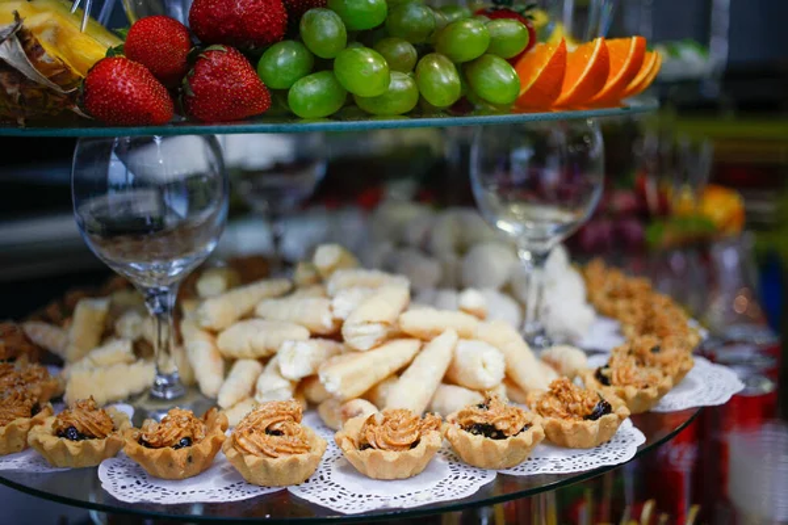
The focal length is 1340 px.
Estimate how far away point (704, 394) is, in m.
0.794
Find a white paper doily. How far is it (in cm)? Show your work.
Position in the image: (390, 494)
Opposite edges: (288, 488), (493, 478)
Size in the image = √((493 - 288)² + (488 - 478)²) = 205 px
Actual size ≈ 10.3 cm
Depth = focal length × actual size / size in the image = 1340 × 10.3 / 205 = 67.3 cm
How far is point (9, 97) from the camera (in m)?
0.671
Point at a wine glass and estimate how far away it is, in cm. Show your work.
Position in the image: (153, 227)
Opposite edges: (142, 138), (166, 411)
Size in the image = √((166 - 142)² + (411 - 138)²) = 274 px
Actual size ≈ 15.3 cm
Depth = focal length × actual size / size in the image = 1340 × 15.3 / 274 = 74.8 cm
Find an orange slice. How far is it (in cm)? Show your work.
Position in the image: (541, 75)
Opposite edges: (529, 109), (561, 40)
Size in the image = √((561 - 529)² + (109 - 40)²) = 76 px
Actual size ≈ 4.2 cm
Depth = focal length × actual size / size in the image = 1340 × 4.2 / 76 = 74.1 cm
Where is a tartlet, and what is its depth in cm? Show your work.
Position in the image: (390, 442)
Opposite edges: (339, 446), (441, 439)
Size in the image = √((441 - 339)² + (446 - 439)²) = 102 px
Actual size ≈ 5.2 cm
Depth = focal length × actual size / size in the image = 1340 × 5.2 / 102 = 68.3 cm
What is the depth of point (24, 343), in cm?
84.4
